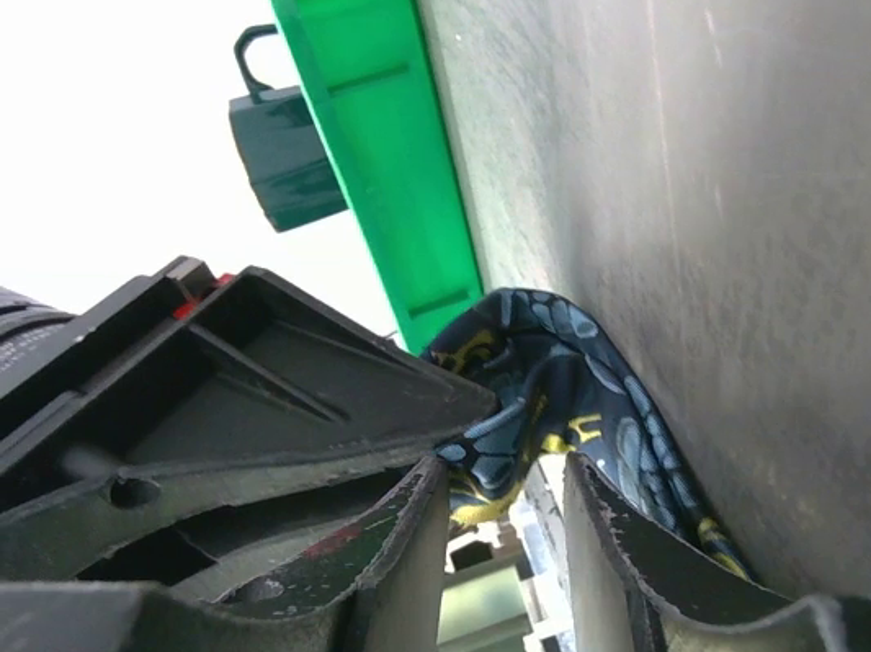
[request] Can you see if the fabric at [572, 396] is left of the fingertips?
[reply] No.
